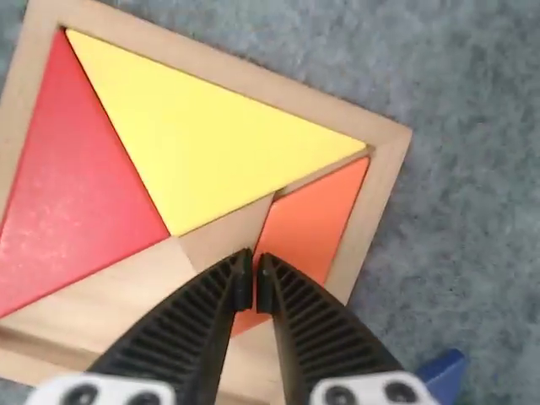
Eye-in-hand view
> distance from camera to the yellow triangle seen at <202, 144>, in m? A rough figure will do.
Roughly 0.12 metres from the viewpoint.
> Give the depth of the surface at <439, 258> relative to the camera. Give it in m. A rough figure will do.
0.14 metres, roughly.
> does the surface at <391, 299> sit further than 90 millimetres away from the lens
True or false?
True.
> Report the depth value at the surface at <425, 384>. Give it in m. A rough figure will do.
I'd say 0.13 metres.
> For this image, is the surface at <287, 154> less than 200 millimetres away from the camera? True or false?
True.
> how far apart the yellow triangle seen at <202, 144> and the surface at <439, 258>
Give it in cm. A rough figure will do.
Estimated: 9 centimetres.
